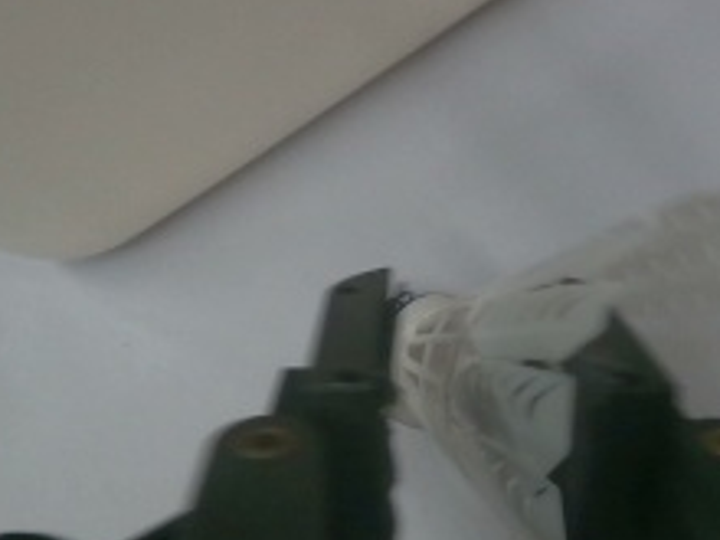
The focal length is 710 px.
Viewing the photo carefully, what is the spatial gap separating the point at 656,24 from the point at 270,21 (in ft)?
0.311

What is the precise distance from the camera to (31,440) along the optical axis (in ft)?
0.574

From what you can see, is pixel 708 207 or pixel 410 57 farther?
pixel 410 57

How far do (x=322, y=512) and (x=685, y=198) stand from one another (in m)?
0.121

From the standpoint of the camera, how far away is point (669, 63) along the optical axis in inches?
6.57

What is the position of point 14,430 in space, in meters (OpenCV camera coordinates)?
(-0.085, 0.040, 0.177)

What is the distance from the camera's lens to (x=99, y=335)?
18.1 cm

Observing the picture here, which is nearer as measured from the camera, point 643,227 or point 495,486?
point 495,486

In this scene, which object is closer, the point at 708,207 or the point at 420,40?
the point at 708,207

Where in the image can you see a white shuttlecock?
(531, 351)

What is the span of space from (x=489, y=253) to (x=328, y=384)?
86 millimetres

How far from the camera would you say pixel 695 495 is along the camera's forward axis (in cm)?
6.3

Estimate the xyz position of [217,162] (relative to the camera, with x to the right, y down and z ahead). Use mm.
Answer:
(-34, -26, 171)

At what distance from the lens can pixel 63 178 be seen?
153 mm

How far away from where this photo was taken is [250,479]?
0.220 feet

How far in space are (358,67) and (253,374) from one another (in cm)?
7.6

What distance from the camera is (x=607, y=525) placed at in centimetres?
7.3

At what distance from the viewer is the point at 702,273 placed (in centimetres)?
13.7
